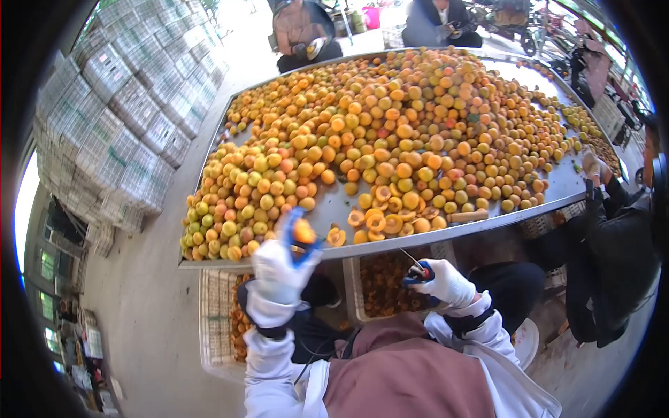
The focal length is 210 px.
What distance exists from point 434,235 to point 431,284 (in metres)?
0.151

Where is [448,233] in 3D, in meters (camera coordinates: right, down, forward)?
(0.255, 0.060, 0.470)

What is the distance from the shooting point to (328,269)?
82.0cm

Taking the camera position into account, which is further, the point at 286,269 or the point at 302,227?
the point at 302,227

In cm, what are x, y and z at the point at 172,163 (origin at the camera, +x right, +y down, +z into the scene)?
(-163.8, -43.4, 154.1)

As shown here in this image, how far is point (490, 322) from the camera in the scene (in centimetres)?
28.6

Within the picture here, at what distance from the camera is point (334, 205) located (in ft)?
2.047

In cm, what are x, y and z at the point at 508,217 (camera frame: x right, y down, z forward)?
(42.8, 2.4, 42.9)

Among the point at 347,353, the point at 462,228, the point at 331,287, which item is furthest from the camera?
the point at 331,287

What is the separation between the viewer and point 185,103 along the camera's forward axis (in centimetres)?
145.9

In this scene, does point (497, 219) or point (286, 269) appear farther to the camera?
point (497, 219)

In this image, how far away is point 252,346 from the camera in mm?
279

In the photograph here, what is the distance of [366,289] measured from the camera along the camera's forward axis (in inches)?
32.94

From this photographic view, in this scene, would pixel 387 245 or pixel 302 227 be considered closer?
pixel 302 227

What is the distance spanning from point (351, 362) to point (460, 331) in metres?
0.238

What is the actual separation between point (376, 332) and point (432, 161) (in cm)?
46.4

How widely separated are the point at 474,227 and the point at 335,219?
1.235 ft

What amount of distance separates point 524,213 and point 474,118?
36.7 cm

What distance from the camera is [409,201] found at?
549mm

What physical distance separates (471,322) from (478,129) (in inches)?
22.51

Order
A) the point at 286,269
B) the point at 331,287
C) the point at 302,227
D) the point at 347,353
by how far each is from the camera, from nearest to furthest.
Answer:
the point at 286,269 → the point at 302,227 → the point at 347,353 → the point at 331,287

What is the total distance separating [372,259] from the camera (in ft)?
3.004

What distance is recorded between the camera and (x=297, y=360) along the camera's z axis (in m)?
0.369
